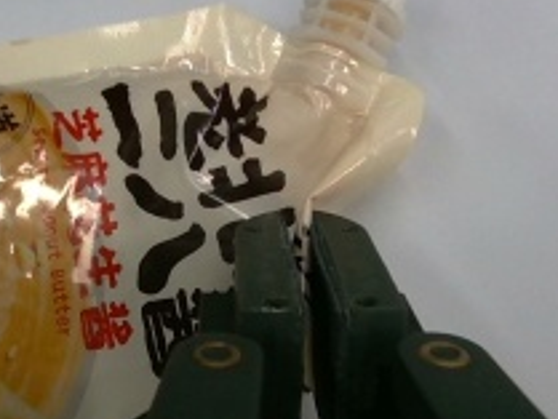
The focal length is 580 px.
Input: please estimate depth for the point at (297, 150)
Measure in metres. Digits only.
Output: 0.102
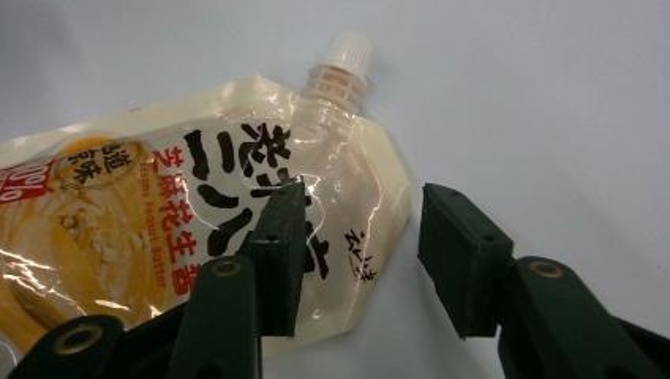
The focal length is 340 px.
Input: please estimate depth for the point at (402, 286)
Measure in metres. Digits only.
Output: 0.109
